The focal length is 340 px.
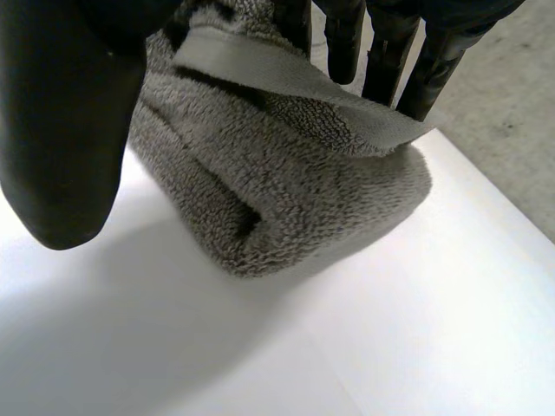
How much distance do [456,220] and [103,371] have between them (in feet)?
1.164

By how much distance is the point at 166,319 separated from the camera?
0.133 metres

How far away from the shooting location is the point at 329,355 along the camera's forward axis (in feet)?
0.530

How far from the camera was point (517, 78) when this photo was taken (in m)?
0.520

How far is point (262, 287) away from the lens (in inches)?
6.51

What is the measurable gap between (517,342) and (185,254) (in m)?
0.267

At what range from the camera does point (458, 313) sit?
0.243 m

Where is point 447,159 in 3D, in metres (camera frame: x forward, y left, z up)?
(0.508, -0.259, 0.068)

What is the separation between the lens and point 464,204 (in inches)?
16.10

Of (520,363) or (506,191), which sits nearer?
(520,363)

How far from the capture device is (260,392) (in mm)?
133

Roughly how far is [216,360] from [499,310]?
25.7 centimetres

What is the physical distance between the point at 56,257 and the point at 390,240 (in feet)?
0.700

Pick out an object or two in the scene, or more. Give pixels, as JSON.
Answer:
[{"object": "towel", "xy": [286, 191]}]

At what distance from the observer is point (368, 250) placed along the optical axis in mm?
232

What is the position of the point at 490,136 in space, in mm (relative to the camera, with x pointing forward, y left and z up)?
(556, -355, 113)

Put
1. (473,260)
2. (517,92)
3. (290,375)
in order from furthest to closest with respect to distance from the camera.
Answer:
(517,92)
(473,260)
(290,375)
